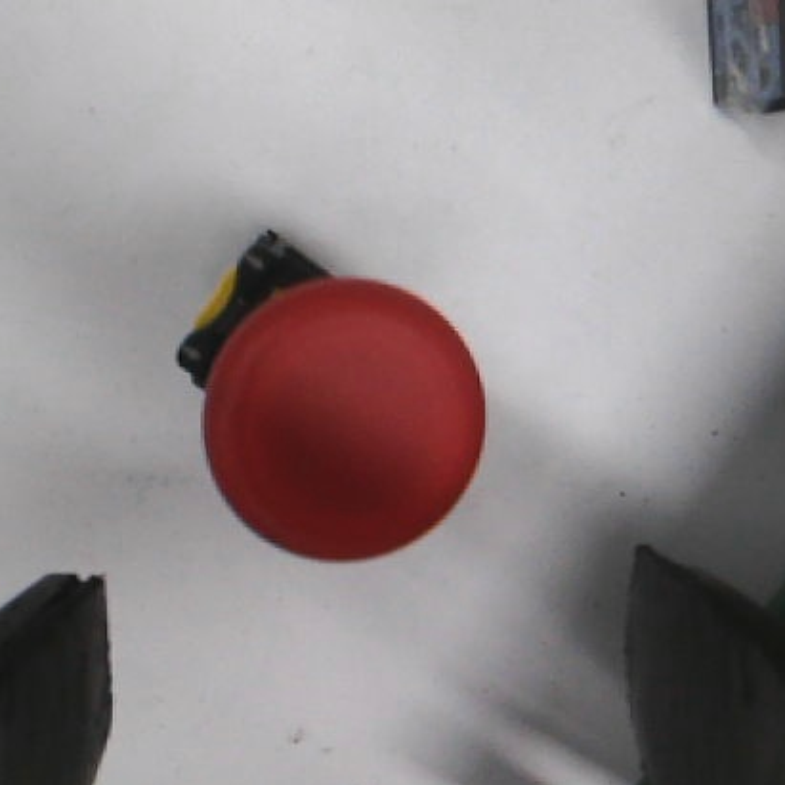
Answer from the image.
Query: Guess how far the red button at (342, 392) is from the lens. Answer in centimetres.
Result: Its depth is about 12.3 centimetres.
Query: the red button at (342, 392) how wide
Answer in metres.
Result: Maybe 0.038 metres.
